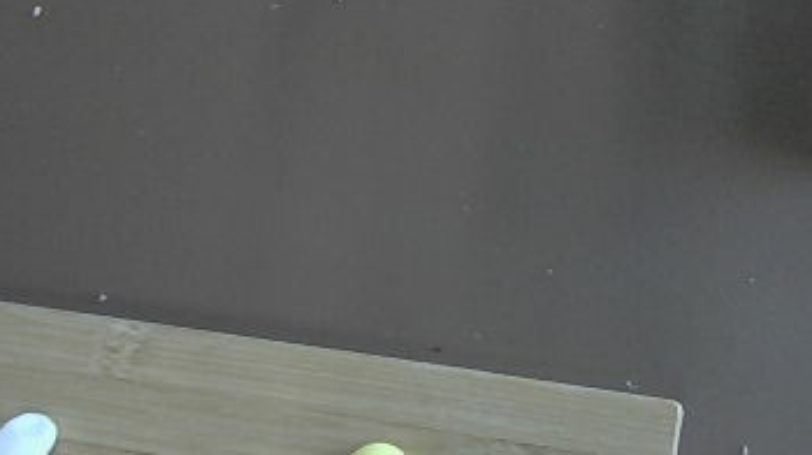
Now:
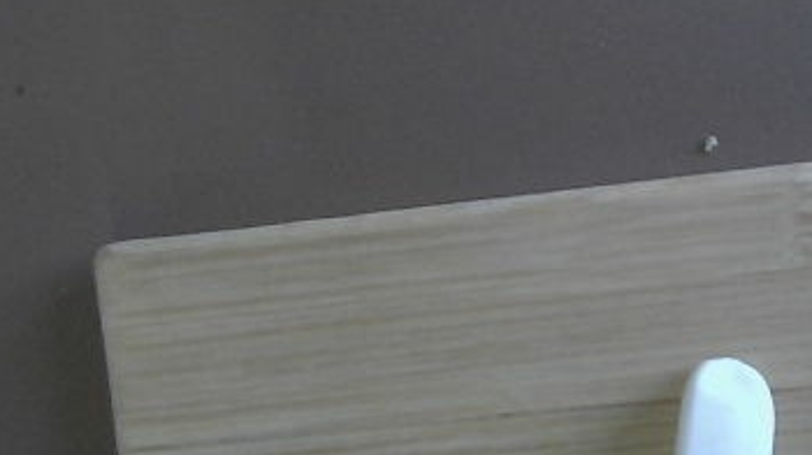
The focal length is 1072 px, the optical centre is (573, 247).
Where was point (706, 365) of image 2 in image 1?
[26, 414]
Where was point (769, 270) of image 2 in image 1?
[81, 372]
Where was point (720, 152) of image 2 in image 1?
[105, 303]
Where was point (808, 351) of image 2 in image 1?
[88, 423]
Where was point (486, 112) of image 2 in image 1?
out of view
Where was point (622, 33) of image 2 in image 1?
[74, 224]
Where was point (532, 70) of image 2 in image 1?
[21, 231]
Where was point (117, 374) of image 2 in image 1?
out of view
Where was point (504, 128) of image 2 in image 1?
out of view
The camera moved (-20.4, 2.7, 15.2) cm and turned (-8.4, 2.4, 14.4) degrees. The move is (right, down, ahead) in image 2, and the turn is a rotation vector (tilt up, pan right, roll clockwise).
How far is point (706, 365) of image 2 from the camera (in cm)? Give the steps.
Match in image 1: (26, 414)
Lens distortion: small
With the camera's turn undone = (26, 414) rotated by (8.4, -2.4, -14.4) degrees = (21, 395)
Parallax in x = 21 - 706 = -685 px
Pixels from centre = 21 - 573 = -552 px
Depth = (focal length * move right - pixels from centre * move ahead) / parallax = (1072 * (-20.4) - (-552) * 15.2) / (-685) = (-21868.8 - (-8390.4)) / (-685) = -13478.4 / (-685) = 19.7 cm
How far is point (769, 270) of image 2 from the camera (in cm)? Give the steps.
Match in image 1: (81, 372)
Lens distortion: small
With the camera's turn undone = (81, 372) rotated by (8.4, -2.4, -14.4) degrees = (61, 341)
Parallax in x = 61 - 769 = -708 px
Pixels from centre = 61 - 573 = -512 px
Depth = (focal length * move right - pixels from centre * move ahead) / parallax = (1072 * (-20.4) - (-512) * 15.2) / (-708) = (-21868.8 - (-7782.4)) / (-708) = -14086.4 / (-708) = 19.9 cm
